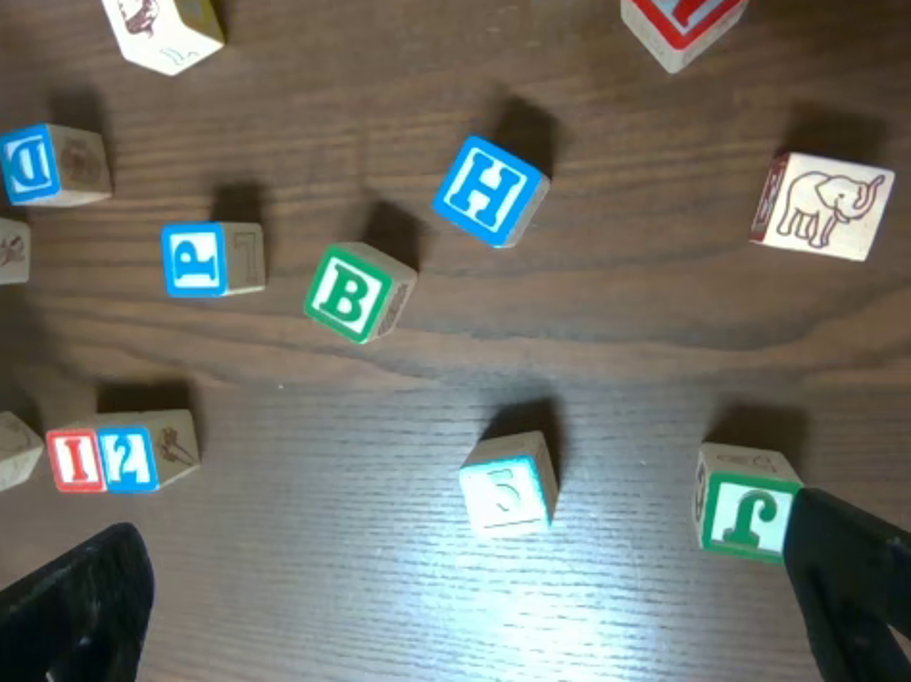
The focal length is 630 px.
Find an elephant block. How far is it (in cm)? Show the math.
Location: (825, 193)
Edge pixels: (814, 252), (831, 160)
Size in pixels = √((831 − 814)² + (252 − 160)²) = 94 px
Real size ≈ 2.8 cm
Distance = focal length × real size / size in pixels = 630 × 2.8 / 94 = 18.8 cm
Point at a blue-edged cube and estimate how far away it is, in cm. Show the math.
Location: (52, 154)
Edge pixels: (54, 125), (54, 206)
Size in pixels = 206 − 125 = 81 px
Real size ≈ 3.5 cm
Distance = focal length × real size / size in pixels = 630 × 3.5 / 81 = 27.2 cm
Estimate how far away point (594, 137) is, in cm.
23.6
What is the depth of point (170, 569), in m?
0.323
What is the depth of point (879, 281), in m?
0.218
